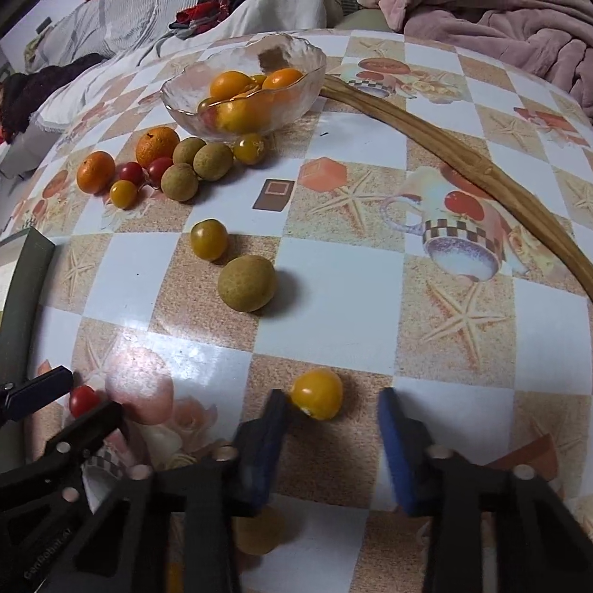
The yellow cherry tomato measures 2 centimetres across.
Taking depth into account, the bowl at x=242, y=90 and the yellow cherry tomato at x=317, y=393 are 23 centimetres apart.
